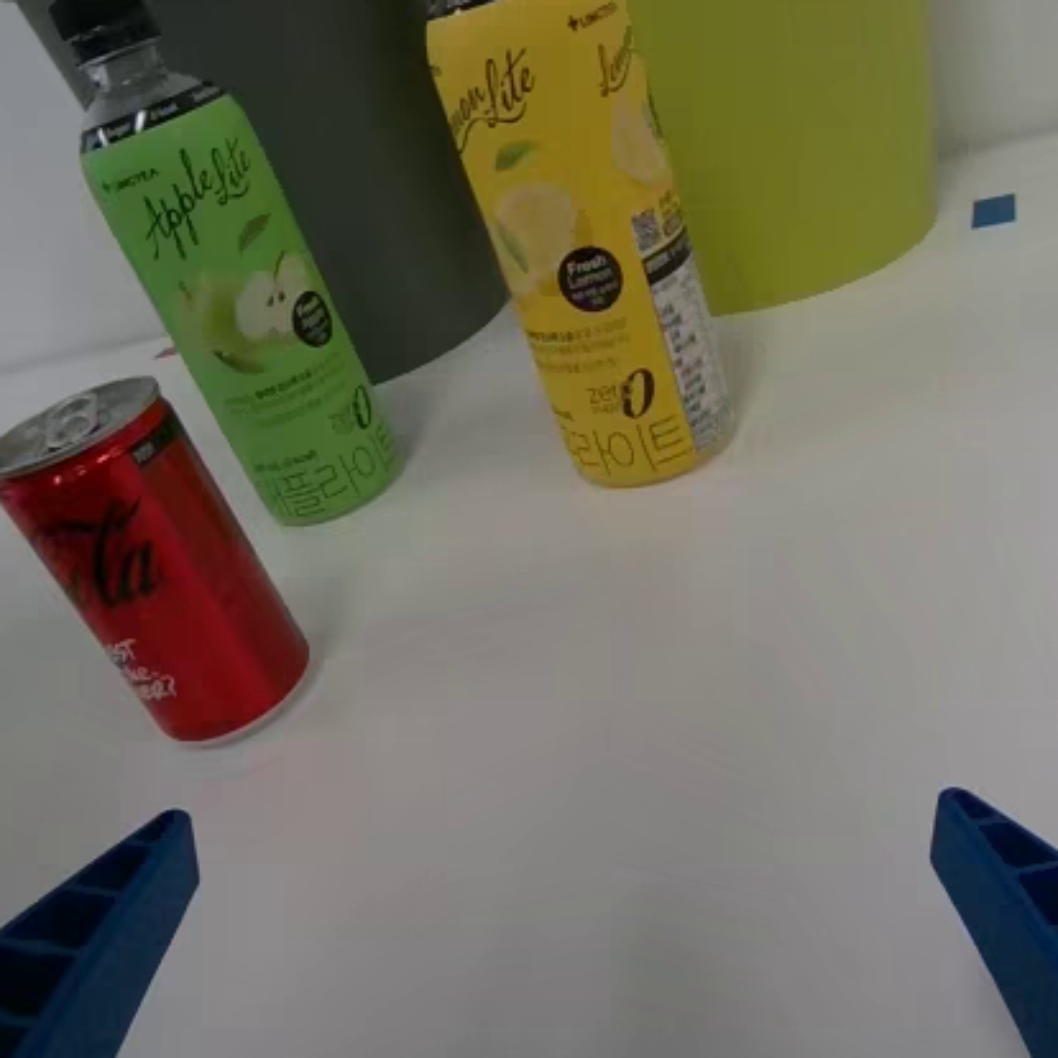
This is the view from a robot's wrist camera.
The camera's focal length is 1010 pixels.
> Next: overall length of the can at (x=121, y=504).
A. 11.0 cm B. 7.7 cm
A. 11.0 cm
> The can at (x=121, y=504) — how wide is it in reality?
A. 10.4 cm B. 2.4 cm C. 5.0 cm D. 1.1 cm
C. 5.0 cm
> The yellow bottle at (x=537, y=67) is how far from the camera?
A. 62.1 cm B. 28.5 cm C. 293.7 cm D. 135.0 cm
B. 28.5 cm
